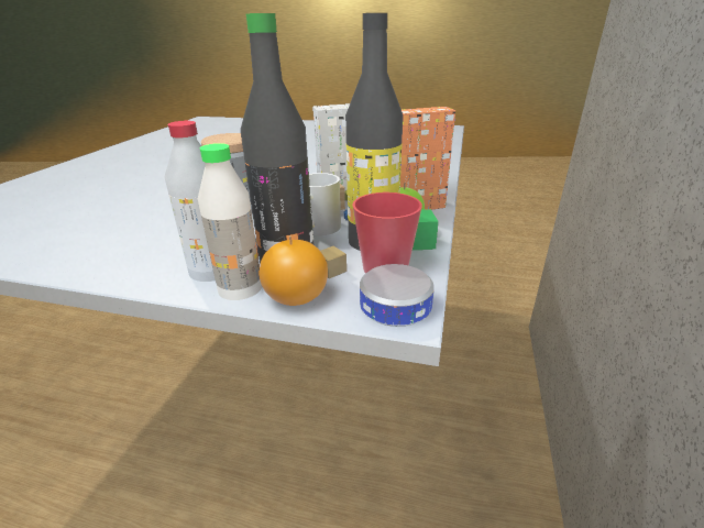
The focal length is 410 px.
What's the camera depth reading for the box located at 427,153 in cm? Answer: 68.4 cm
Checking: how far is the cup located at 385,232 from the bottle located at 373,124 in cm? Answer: 13.8 cm
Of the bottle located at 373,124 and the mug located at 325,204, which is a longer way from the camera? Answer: the mug
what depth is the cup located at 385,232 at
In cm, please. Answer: 49.4 cm
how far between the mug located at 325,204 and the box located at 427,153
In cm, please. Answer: 19.6 cm
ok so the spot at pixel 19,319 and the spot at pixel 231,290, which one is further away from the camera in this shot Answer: the spot at pixel 19,319
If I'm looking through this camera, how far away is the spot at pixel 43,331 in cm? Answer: 168.3 cm
